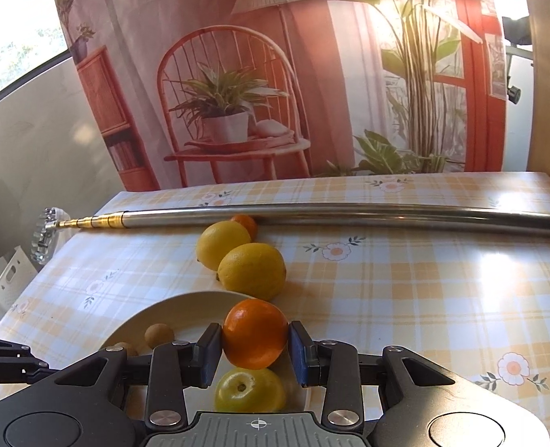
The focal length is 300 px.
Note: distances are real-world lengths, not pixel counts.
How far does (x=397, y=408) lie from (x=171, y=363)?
6.3 centimetres

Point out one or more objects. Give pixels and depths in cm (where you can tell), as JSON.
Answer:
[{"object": "green-yellow fruit", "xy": [251, 388], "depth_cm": 16.3}, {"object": "printed backdrop", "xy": [249, 77], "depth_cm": 69.2}, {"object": "small tangerine", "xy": [246, 223]}]

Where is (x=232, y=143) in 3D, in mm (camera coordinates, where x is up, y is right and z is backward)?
(226, -116, -823)

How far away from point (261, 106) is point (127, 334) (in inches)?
25.23

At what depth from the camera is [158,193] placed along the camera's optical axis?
587 mm

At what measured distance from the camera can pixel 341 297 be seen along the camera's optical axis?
27.1 centimetres

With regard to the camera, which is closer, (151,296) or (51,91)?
(151,296)

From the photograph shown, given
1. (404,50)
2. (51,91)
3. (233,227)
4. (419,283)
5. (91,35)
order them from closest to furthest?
(419,283), (233,227), (404,50), (91,35), (51,91)

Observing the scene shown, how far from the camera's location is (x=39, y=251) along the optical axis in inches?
23.10

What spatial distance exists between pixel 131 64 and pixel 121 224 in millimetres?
581

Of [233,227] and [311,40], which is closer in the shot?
[233,227]

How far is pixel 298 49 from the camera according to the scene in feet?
2.020

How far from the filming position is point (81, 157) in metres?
1.121

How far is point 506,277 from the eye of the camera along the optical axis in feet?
0.767

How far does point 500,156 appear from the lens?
55.8 centimetres

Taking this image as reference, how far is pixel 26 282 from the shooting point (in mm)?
935

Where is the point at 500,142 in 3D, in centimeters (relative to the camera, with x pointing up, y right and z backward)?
(20.6, 52.5, -54.2)

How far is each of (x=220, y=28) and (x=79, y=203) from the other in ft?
3.342
